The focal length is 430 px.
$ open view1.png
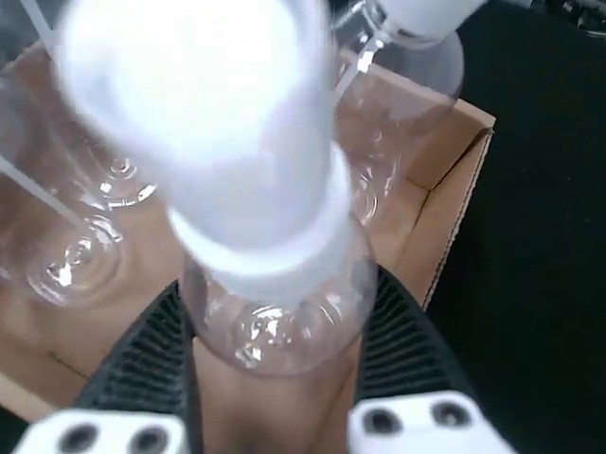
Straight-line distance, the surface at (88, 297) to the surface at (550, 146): 20.9 cm.
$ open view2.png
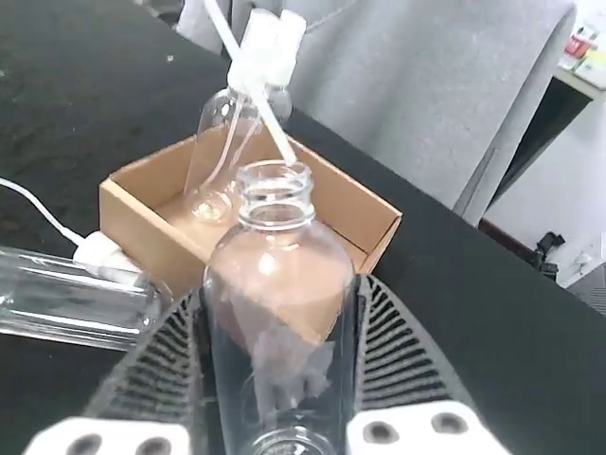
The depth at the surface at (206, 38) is 56.2 cm.
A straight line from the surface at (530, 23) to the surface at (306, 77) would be 27.8 cm long.
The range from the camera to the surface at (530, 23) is 49.5 cm.
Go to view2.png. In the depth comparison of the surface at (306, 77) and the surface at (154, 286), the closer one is the surface at (154, 286).
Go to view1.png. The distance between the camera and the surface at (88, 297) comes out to 16.3 cm.
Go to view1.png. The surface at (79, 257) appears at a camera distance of 16.9 cm.
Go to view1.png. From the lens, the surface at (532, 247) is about 18.0 cm away.
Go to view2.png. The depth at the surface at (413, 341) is 9.8 cm.
